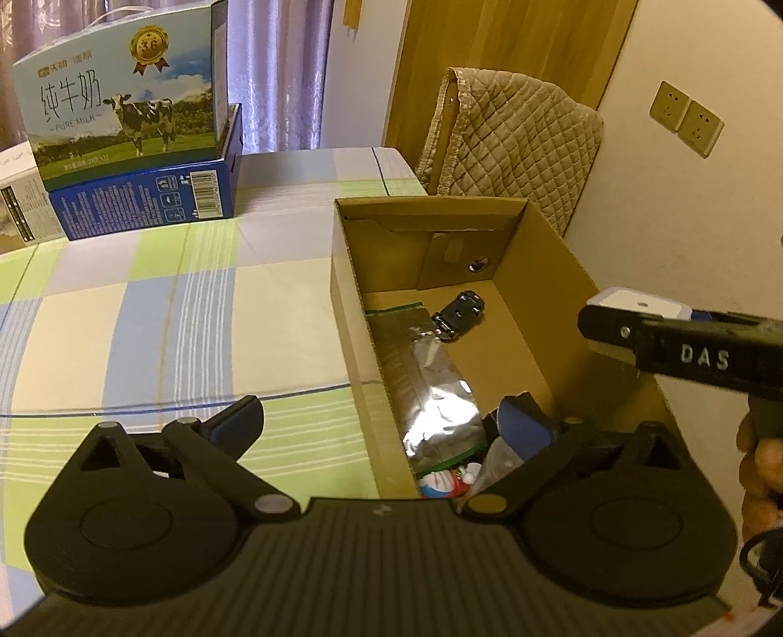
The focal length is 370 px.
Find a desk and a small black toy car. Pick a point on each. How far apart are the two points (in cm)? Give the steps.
Desk: pixel (147, 304), depth ~ 36.5 cm
Small black toy car: pixel (460, 314), depth ~ 39.5 cm
Gap across the image ~ 36.1 cm
Depth gap = 39.5 - 36.5 = 3.0 cm
Straight-line distance = sqrt(gap across the image**2 + depth gap**2) = sqrt(36.1**2 + 3.0**2) = 36.2 cm
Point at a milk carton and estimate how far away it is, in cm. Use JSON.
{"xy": [123, 93], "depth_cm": 28.7}
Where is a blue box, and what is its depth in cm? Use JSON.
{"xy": [147, 201], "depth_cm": 40.7}
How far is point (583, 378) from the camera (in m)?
0.320
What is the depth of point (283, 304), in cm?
39.8
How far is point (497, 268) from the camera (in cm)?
44.8
